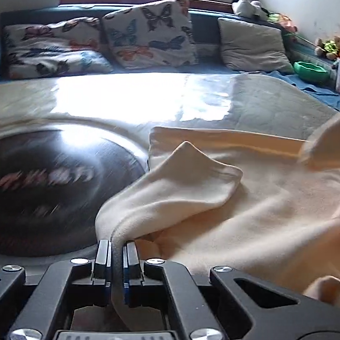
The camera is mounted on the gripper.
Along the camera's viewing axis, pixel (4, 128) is 38.6 centimeters out.
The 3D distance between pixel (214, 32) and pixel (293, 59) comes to 73.0 centimeters.
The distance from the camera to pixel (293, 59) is 235.4 centimeters.
